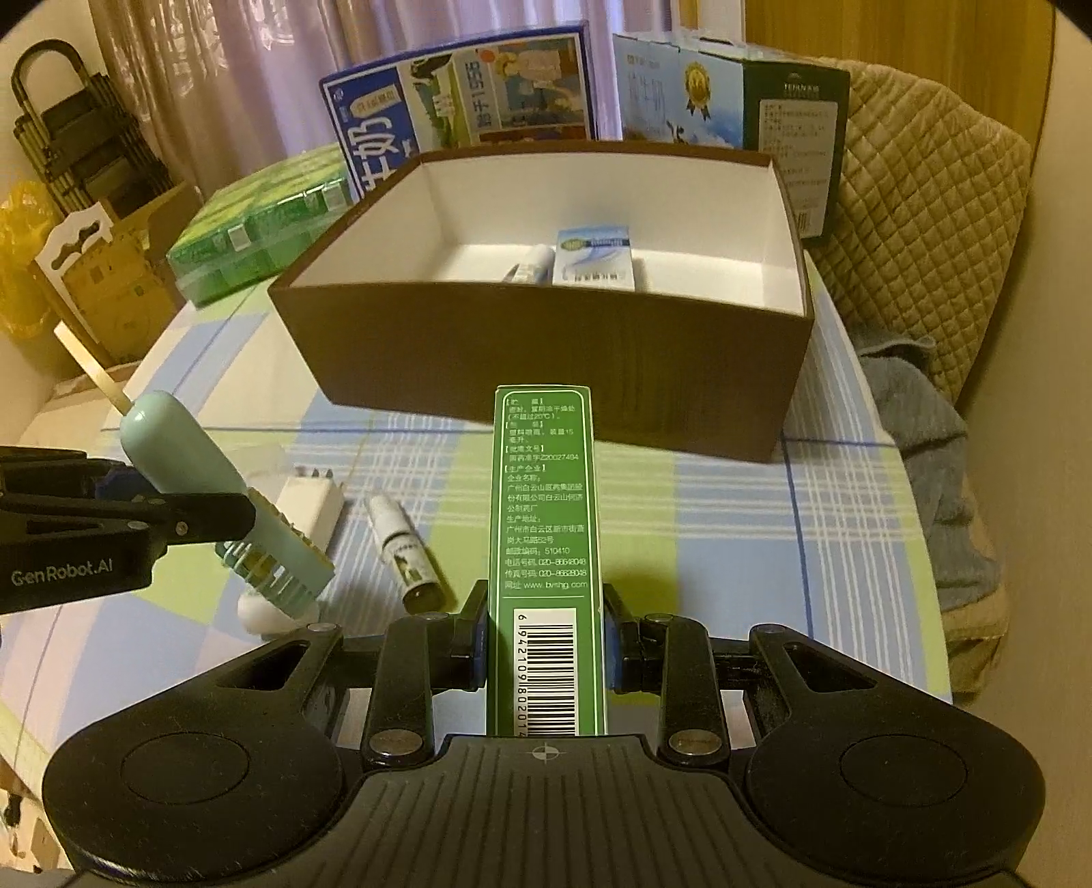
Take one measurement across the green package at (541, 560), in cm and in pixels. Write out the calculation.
Real span ≈ 2.6 cm
Opposite edges: (491, 560), (598, 560)
Span in pixels = 598 − 491 = 107 px
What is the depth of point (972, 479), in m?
0.68
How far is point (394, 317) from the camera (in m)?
0.29
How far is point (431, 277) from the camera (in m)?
0.48
